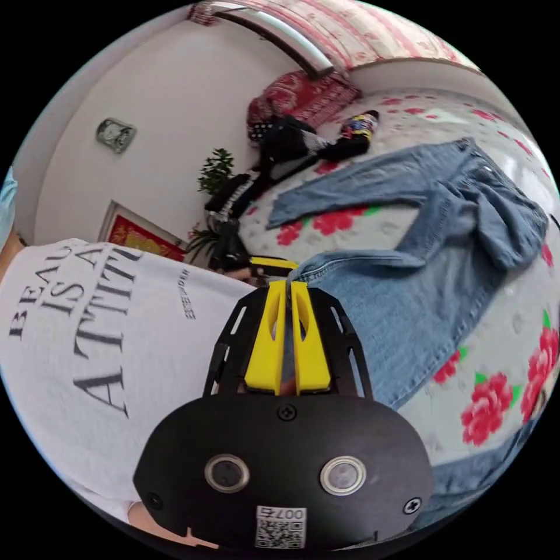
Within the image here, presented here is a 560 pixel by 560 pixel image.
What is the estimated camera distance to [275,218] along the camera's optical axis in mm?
809

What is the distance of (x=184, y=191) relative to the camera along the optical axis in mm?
1523

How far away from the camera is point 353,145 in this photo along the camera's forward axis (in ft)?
1.85

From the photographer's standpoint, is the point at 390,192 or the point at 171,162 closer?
the point at 390,192

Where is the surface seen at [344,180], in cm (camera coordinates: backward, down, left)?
(-58.7, -45.2, -27.0)

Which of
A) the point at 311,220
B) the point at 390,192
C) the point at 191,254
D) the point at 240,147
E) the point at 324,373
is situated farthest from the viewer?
the point at 191,254

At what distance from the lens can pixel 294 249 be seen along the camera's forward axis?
613 millimetres

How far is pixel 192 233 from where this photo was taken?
67.34 inches

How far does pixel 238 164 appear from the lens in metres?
1.59

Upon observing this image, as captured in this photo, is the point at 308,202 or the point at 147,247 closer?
the point at 308,202

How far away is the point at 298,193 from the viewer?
0.78 meters

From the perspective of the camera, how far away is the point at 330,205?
1.893 ft

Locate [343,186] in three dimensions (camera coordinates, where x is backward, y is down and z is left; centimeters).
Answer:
(-57.6, -40.9, -25.5)

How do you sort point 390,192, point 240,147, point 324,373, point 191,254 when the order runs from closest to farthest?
point 324,373, point 390,192, point 240,147, point 191,254

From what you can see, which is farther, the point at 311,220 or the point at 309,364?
the point at 311,220

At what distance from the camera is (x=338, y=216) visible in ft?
1.75

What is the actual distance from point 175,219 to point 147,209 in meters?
0.40

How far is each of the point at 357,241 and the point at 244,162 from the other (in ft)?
6.15

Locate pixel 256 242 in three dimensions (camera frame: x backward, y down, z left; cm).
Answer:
(-82.8, -22.6, 12.9)

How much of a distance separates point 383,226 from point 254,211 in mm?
862

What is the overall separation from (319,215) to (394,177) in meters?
0.33

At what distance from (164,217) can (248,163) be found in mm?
1206

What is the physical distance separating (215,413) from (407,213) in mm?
560
